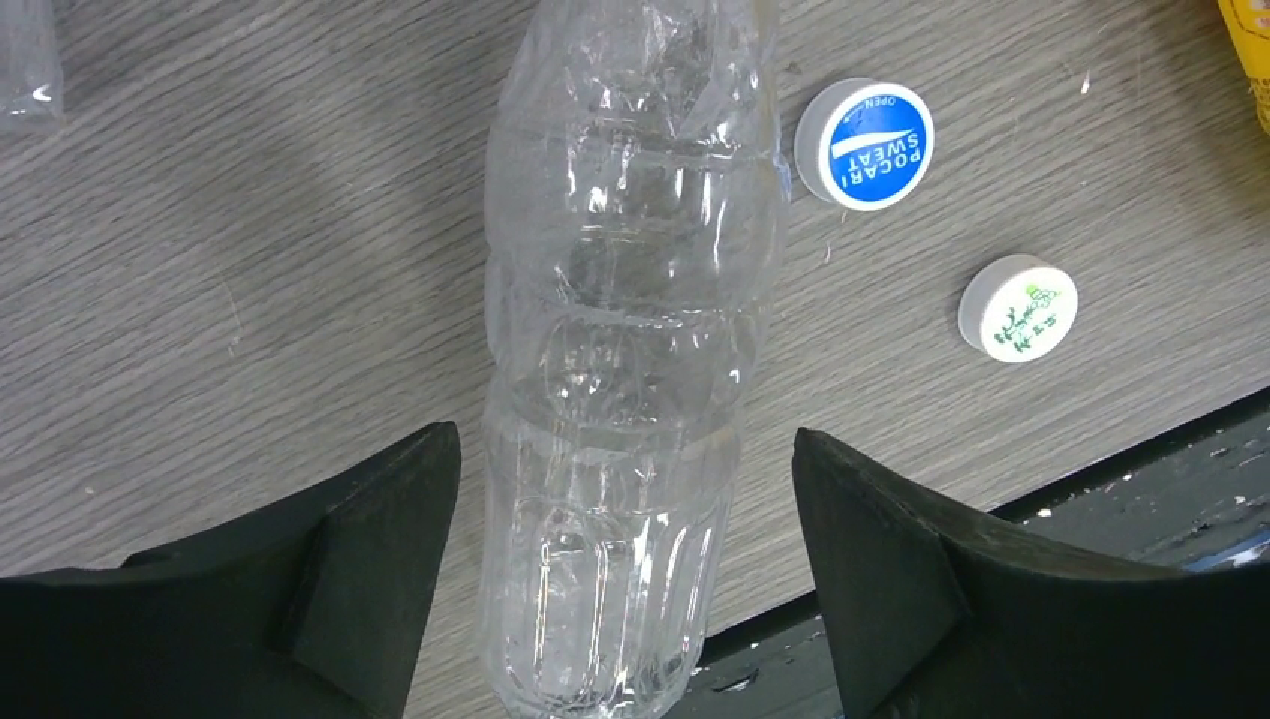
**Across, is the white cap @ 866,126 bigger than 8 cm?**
No.

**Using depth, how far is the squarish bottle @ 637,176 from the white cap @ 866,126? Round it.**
It's about 7 cm.

